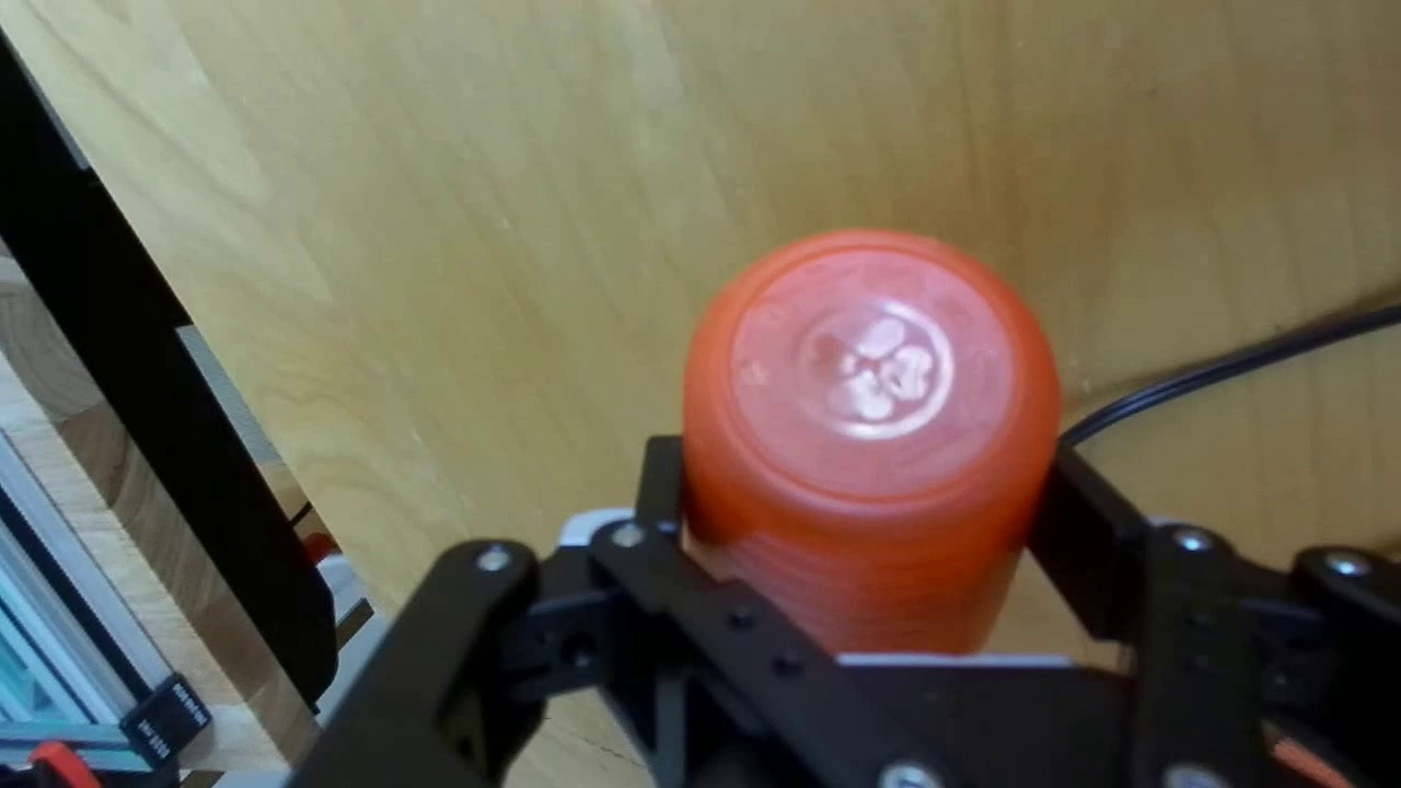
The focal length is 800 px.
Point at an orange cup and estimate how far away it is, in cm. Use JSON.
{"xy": [872, 390], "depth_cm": 14.0}
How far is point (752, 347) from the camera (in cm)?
14.7
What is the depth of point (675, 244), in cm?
22.3
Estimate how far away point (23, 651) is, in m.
0.418
